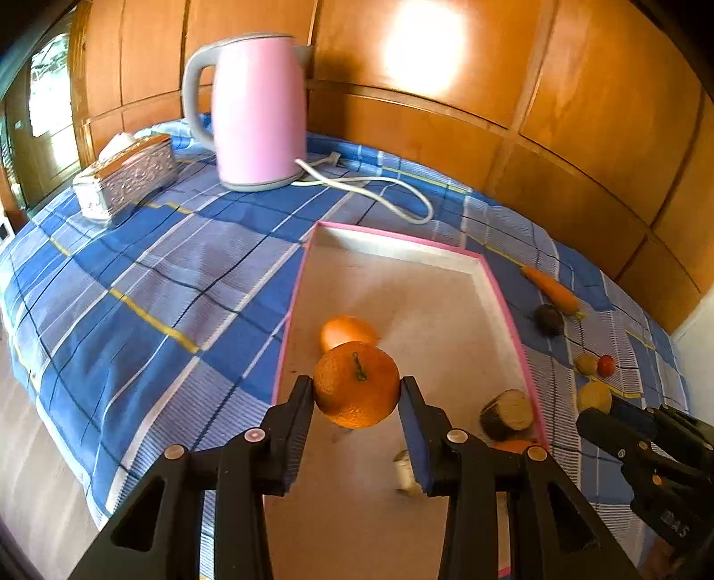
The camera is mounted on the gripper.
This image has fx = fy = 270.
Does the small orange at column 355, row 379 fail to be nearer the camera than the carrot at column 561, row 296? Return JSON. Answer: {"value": "no"}
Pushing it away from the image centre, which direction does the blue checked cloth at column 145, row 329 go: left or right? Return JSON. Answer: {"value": "left"}
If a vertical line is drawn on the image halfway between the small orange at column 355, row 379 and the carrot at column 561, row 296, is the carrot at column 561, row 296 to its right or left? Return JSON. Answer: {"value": "right"}
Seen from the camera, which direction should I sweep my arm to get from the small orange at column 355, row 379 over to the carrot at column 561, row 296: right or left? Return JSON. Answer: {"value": "right"}
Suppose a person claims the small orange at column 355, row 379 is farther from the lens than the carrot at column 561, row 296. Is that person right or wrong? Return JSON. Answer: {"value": "wrong"}
